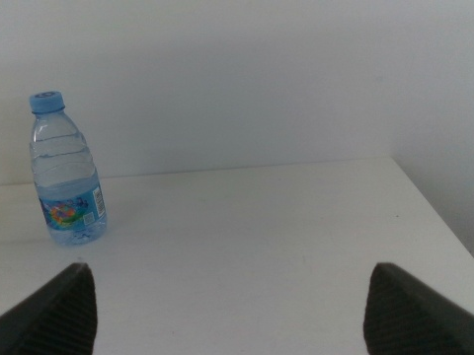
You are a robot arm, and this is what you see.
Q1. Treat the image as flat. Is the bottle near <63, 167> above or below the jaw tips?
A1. The bottle near <63, 167> appears above the jaw tips in the image.

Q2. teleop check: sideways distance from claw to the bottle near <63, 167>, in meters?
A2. Something like 0.158 m left.

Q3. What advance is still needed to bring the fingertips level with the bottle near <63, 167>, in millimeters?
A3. Approximately 346 mm.

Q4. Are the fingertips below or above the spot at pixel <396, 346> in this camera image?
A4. The fingertips appear above the spot at pixel <396, 346> in the camera image.

